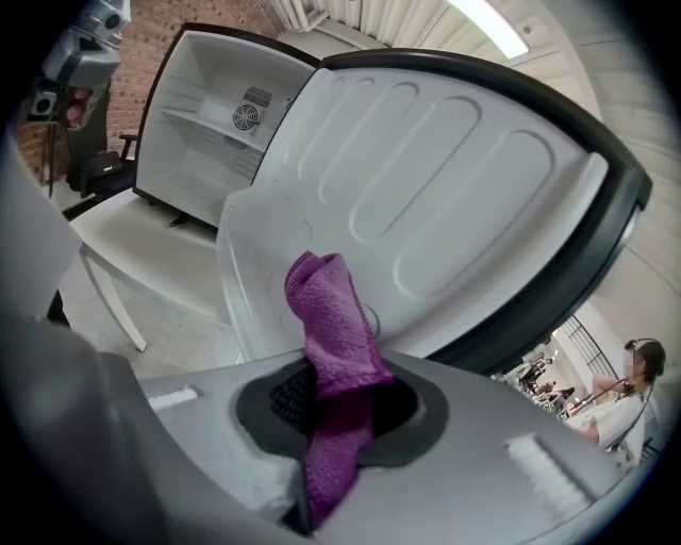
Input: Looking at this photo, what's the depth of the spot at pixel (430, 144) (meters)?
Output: 0.089 m.
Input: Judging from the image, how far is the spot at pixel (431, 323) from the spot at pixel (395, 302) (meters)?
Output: 0.028 m.
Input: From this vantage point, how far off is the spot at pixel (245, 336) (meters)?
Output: 0.190 m.
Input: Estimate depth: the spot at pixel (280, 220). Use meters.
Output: 0.200 m.
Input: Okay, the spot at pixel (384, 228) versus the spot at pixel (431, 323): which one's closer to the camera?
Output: The spot at pixel (431, 323).
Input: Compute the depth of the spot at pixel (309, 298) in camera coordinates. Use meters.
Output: 0.102 m.
